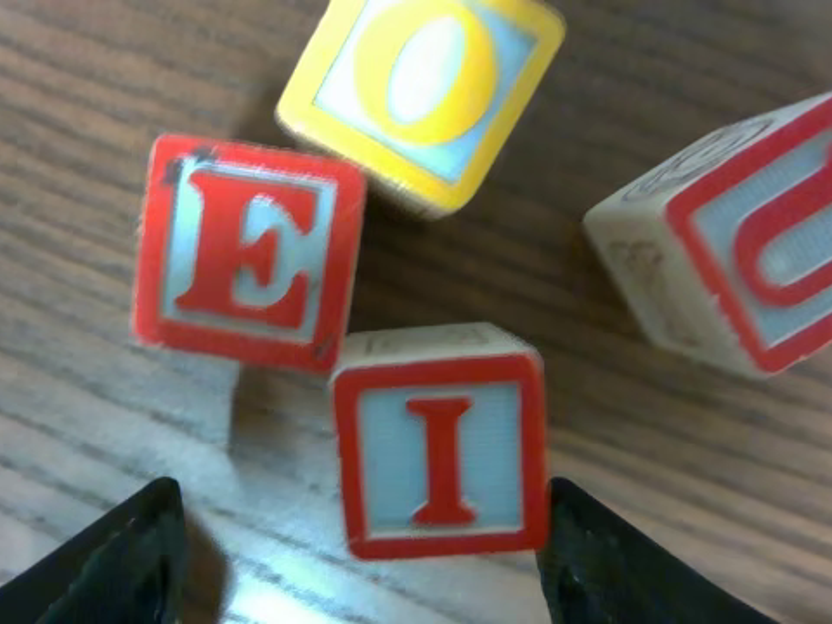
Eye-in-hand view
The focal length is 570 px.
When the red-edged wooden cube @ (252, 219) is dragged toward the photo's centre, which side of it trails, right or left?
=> left
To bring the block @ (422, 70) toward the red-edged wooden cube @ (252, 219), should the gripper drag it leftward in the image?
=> yes
